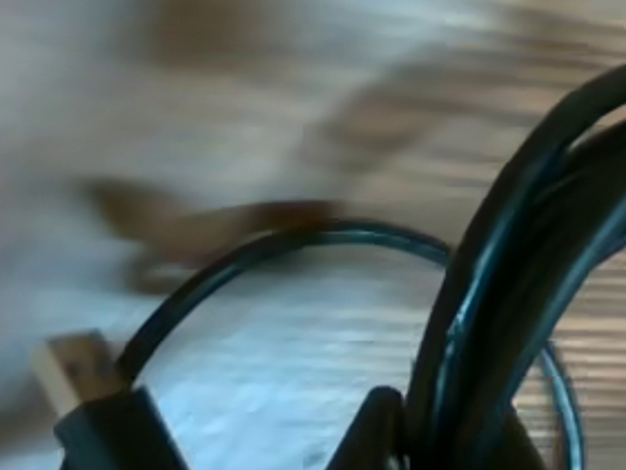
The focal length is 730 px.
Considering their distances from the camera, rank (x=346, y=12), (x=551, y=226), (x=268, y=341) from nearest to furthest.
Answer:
1. (x=551, y=226)
2. (x=346, y=12)
3. (x=268, y=341)

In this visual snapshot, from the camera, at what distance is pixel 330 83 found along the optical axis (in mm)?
142

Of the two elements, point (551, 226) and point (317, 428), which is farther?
point (317, 428)

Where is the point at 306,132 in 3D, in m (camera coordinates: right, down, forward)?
(-0.001, -0.020, 0.145)

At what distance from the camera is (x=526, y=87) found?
0.15m

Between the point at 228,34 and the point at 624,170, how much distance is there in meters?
0.08

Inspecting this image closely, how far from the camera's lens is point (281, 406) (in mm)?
166

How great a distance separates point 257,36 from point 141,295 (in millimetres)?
56

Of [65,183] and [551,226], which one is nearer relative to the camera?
[551,226]

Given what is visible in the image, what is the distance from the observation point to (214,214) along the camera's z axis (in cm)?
15.0

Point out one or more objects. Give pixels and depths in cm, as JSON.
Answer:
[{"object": "USB plug", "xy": [85, 384], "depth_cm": 13.8}]

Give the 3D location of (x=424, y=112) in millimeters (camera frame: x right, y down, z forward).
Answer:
(23, -25, 146)

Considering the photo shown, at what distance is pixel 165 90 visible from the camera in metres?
0.14

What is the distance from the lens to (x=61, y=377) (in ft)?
0.46

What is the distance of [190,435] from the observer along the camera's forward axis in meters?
0.17

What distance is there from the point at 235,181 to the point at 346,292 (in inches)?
1.33

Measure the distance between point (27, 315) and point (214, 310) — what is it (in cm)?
3.5

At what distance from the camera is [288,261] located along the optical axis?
155mm
